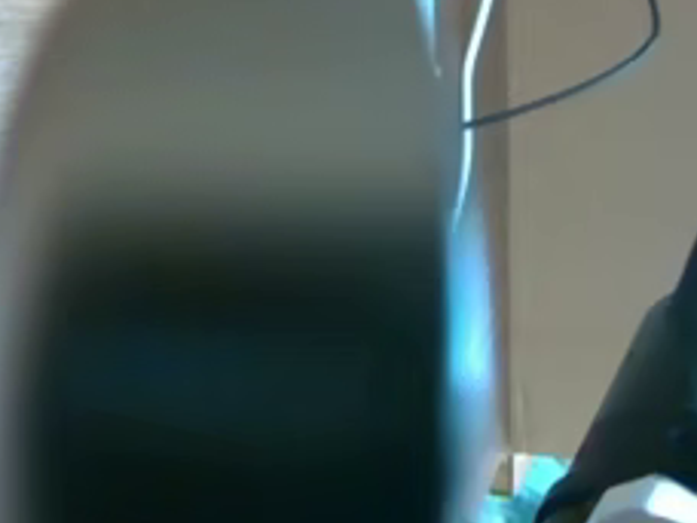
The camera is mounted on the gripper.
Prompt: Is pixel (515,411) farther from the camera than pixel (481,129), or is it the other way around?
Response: The more distant is pixel (515,411).

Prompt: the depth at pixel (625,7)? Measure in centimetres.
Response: That's 92.1 centimetres.

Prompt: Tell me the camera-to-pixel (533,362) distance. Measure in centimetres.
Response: The depth is 103.6 centimetres.

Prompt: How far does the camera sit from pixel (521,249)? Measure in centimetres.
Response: Pixel (521,249) sits about 101.2 centimetres away.

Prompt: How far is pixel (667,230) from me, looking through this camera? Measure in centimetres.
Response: Depth: 95.6 centimetres.

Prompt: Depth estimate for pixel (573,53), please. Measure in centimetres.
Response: It's about 94.7 centimetres away.

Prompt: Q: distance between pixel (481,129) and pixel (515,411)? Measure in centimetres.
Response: It's about 31.8 centimetres.

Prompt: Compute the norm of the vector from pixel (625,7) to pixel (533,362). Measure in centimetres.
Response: About 36.1 centimetres apart.

